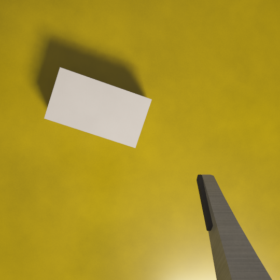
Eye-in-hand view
The block at (97,108) and the surface at (187,104): which is further from the camera?
The surface at (187,104)
The block at (97,108) is how far from the surface at (204,143)?
0.111 metres
How far from the camera would you say the surface at (197,9) is?
0.253 metres
How far from the camera would you say the surface at (204,143) is?
0.268 metres
Please tell me the depth of the surface at (229,33) as seen from the camera.
0.258 metres
Let me know the depth of the surface at (215,163).
0.271 metres
Distance of the surface at (68,35) from camera < 0.6 metres?
Yep
